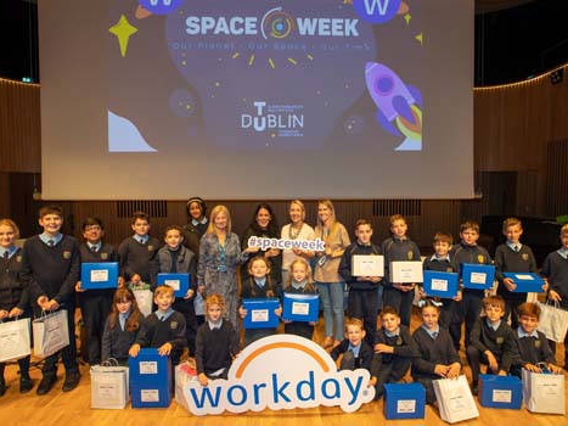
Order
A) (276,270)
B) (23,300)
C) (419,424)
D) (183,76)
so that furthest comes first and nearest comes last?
(183,76) > (276,270) > (23,300) > (419,424)

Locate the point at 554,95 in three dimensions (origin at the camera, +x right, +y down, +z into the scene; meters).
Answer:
(6.44, -2.80, 9.34)

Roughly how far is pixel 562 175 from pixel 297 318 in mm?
8758

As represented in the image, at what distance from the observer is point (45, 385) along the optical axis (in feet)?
11.7

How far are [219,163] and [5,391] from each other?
9.97 ft

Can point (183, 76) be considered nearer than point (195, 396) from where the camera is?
No

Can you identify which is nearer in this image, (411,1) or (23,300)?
(23,300)

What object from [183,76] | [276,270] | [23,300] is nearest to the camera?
[23,300]

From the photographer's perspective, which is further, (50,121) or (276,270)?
(50,121)

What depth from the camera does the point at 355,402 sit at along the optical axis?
3069mm

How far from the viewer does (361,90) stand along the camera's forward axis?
494 centimetres

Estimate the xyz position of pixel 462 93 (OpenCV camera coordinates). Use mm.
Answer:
(2242, -1500, 4956)

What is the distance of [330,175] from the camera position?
5.01 meters

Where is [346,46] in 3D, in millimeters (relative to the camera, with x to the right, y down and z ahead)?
(760, -2024, 4881)

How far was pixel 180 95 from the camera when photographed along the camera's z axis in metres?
4.92

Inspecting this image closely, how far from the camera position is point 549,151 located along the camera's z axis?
961cm

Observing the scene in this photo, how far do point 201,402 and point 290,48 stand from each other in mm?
3943

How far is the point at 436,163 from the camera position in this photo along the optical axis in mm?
4996

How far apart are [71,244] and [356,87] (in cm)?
358

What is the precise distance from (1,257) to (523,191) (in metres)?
11.4

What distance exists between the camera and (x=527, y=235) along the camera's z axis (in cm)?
746

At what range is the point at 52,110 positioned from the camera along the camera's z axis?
196 inches

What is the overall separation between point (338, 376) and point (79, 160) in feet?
13.1
